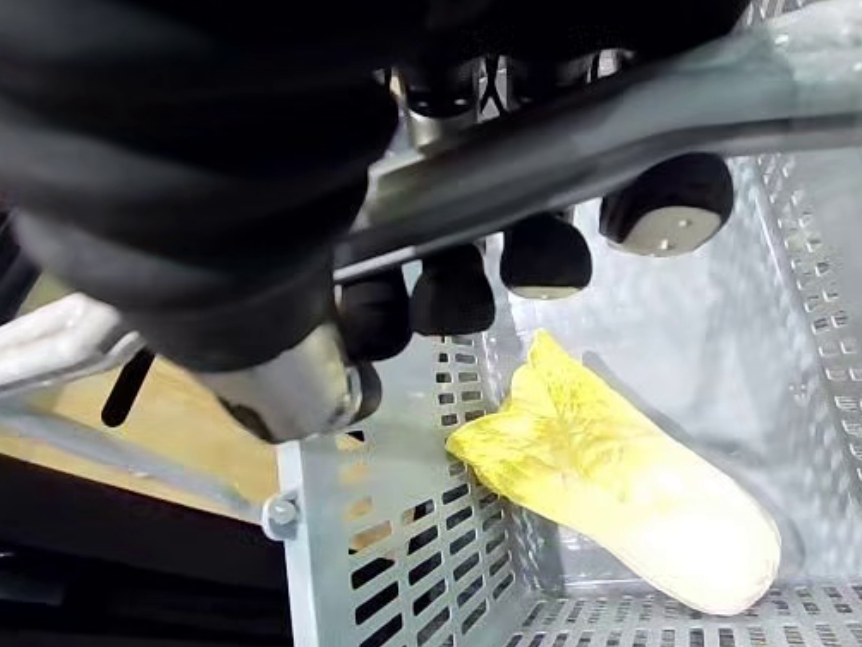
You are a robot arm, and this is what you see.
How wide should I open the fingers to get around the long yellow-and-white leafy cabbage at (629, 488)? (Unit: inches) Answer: 2.9 inches
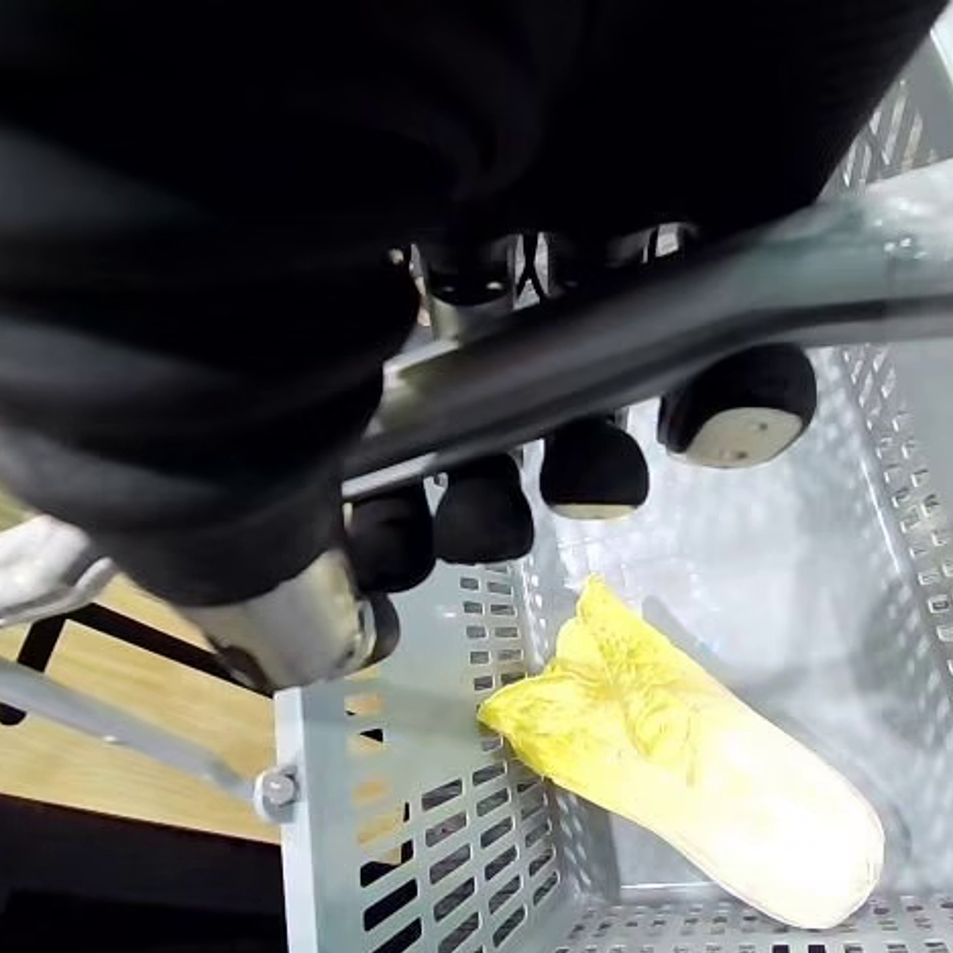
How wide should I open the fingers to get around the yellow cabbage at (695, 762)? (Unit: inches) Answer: 2.8 inches
